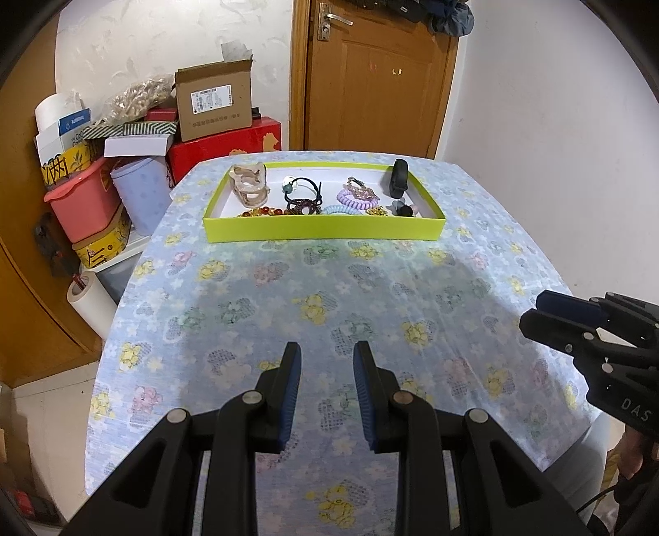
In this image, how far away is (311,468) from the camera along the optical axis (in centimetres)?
12.8

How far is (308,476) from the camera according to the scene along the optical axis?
12.4 centimetres

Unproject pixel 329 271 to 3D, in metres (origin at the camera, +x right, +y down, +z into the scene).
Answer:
(0.004, -0.011, 0.243)

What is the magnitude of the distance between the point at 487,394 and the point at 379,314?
0.391ft

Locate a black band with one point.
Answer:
[398, 179]

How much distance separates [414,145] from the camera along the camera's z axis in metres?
1.21

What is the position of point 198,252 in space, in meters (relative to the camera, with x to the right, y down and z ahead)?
(-0.140, -0.034, 0.253)

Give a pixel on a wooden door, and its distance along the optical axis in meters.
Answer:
(371, 78), 0.830 meters

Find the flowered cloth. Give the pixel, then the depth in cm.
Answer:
(330, 297), 22.2 cm

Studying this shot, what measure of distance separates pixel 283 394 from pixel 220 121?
2.812 feet

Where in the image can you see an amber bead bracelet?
(264, 212)

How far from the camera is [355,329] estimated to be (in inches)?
7.93

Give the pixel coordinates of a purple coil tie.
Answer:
(351,201)

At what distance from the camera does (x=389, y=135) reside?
110.6 cm

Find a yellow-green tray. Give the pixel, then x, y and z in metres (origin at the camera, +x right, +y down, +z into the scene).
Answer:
(321, 234), at (-0.004, -0.053, 0.270)

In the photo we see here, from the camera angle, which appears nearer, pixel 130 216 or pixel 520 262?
pixel 520 262

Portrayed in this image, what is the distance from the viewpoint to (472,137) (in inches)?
43.12

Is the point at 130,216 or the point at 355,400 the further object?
the point at 130,216

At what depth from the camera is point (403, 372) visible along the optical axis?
0.18m

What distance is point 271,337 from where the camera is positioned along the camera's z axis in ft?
0.63

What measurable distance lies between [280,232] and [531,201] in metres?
1.32

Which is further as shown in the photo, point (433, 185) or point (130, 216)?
point (130, 216)

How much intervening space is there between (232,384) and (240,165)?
0.30 m
